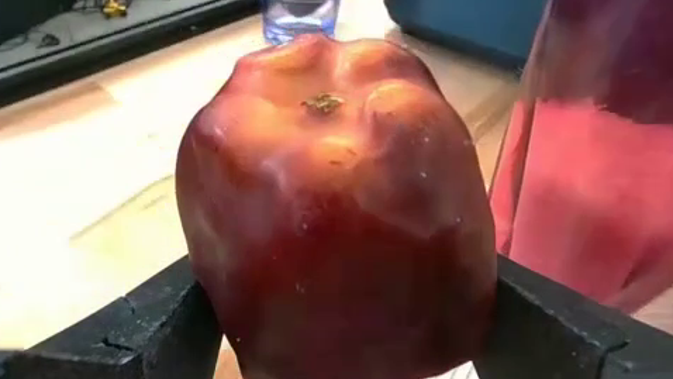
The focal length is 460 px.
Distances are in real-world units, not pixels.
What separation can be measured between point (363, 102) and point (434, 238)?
0.074ft

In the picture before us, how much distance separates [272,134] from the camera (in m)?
0.065

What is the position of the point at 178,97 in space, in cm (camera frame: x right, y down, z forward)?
(-10.9, -6.3, 30.4)

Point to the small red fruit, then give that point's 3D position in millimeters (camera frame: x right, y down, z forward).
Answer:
[335,216], at (0, 4, 61)

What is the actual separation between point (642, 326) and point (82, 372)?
0.074 meters

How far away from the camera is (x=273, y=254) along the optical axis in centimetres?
6.4

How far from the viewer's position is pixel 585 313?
0.073 metres

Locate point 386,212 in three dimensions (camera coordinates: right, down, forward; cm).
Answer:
(0.7, 0.3, 6.3)

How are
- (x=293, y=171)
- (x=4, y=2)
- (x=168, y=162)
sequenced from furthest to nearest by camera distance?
(x=4, y=2) → (x=168, y=162) → (x=293, y=171)

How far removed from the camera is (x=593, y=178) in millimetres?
135

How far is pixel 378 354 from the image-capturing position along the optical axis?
2.96 inches

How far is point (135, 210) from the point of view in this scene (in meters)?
0.227

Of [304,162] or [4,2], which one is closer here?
[304,162]

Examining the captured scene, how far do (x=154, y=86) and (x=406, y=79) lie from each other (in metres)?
0.282

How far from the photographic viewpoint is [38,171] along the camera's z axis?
239 mm

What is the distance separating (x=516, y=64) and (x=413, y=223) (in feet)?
1.093

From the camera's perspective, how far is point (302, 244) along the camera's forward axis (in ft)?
0.204

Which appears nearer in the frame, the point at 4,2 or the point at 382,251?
the point at 382,251
